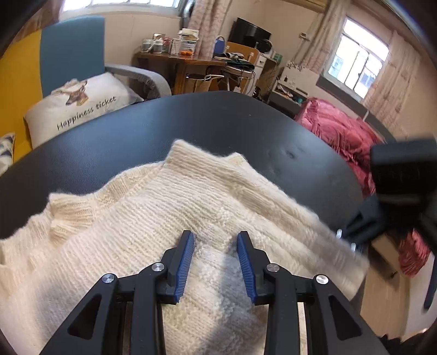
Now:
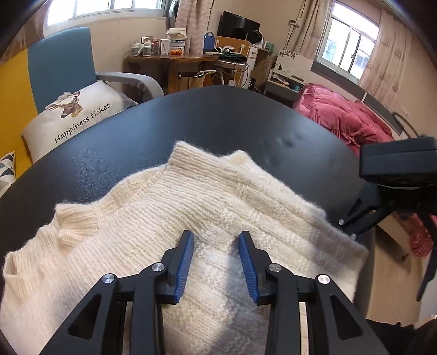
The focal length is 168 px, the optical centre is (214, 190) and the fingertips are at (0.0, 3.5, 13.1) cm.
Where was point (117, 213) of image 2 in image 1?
[113, 207]
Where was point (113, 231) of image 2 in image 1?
[109, 226]
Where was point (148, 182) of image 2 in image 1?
[145, 177]
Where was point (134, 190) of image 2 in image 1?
[131, 184]
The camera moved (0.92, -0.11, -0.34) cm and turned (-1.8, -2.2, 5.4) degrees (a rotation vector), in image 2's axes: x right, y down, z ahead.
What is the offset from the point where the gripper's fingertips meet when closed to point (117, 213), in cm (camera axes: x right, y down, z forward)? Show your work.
Same point in image 1: (113, 207)
Lens distortion: too large to triangulate
Depth ≈ 12.5 cm
Right of the camera ≈ -8.3 cm
Down from the camera ≈ 2.0 cm
From the fingertips = (right, down, depth) − fingertips = (-8.3, 2.0, 12.5) − (0.0, 3.5, 13.1) = (-8.3, -1.5, -0.6) cm
Would closing now pinch that exact spot? no
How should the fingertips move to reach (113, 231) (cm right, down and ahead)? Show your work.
Same point in image 1: (109, 226)
Lens distortion: too large to triangulate
Depth ≈ 11.3 cm
Right of the camera ≈ -8.0 cm
Down from the camera ≈ 3.3 cm
From the fingertips = (right, down, depth) − fingertips = (-8.0, 3.3, 11.3) − (0.0, 3.5, 13.1) = (-8.0, -0.2, -1.8) cm
Would closing now pinch that exact spot? no
